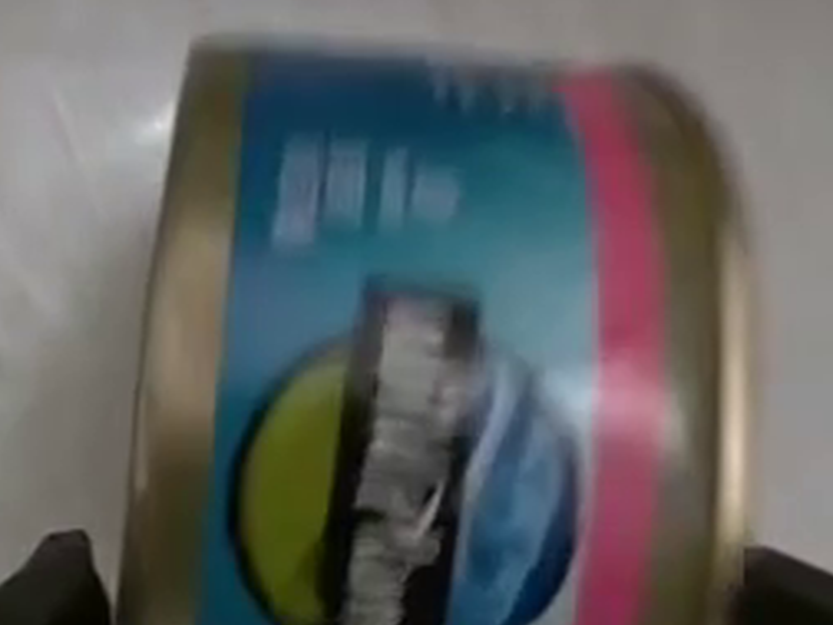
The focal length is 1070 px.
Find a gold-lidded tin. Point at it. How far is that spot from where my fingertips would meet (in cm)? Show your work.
Where the fingertips would meet: pixel (439, 583), depth ≈ 10.9 cm
Gold-lidded tin: pixel (434, 540), depth ≈ 8.3 cm
Ahead = object depth − fingertip depth = 8.3 − 10.9 = -2.6 cm
Right of the fingertips ≈ -0.3 cm
Down from the fingertips ≈ -0.8 cm
Distance = √(ahead² + right² + down²) = √((-2.6)² + (-0.3)² + (-0.8)²) = 2.7 cm
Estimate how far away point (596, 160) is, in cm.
9.1
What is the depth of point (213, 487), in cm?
8.3
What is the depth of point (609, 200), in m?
0.09
